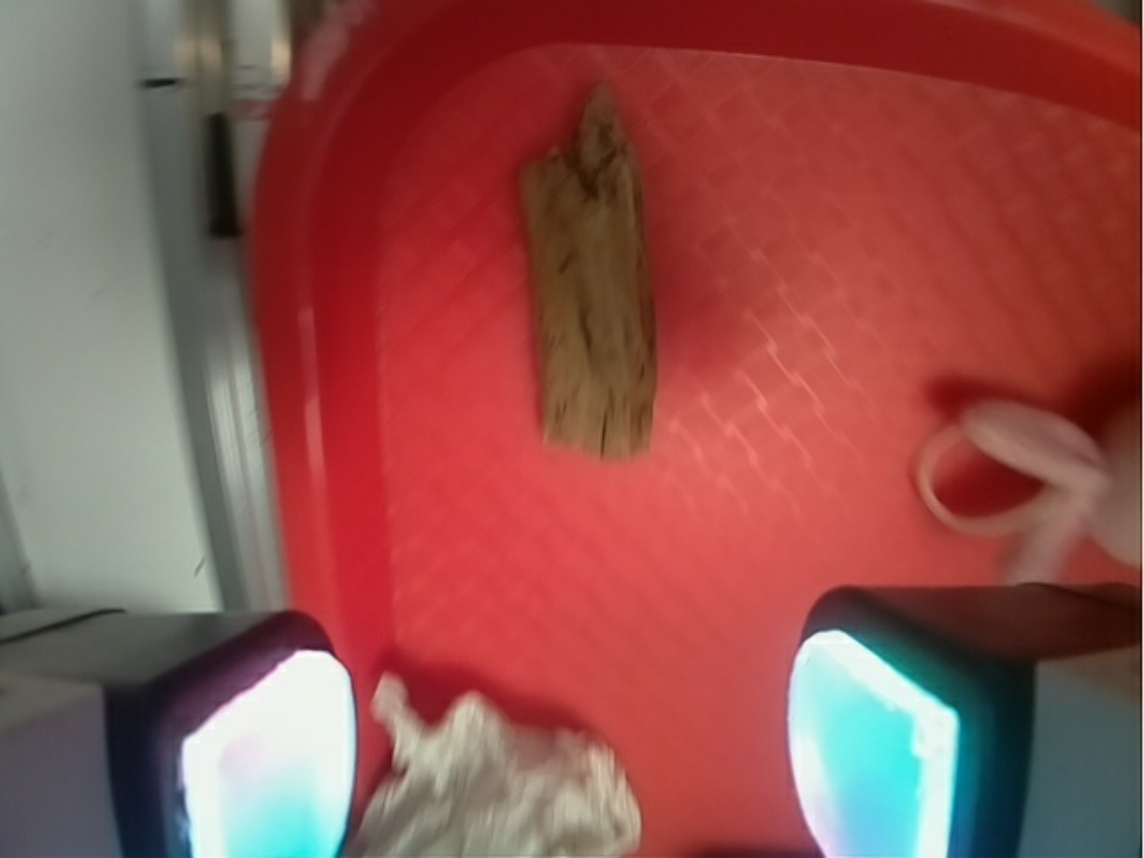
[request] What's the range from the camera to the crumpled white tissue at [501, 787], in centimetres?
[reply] 14.1 centimetres.
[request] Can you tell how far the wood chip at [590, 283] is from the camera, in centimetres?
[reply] 11.2 centimetres.
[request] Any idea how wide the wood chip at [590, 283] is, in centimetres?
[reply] 2.3 centimetres.
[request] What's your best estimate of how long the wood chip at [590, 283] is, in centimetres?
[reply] 6.5 centimetres.
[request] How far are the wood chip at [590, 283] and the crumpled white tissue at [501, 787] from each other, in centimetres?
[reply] 12.0 centimetres.
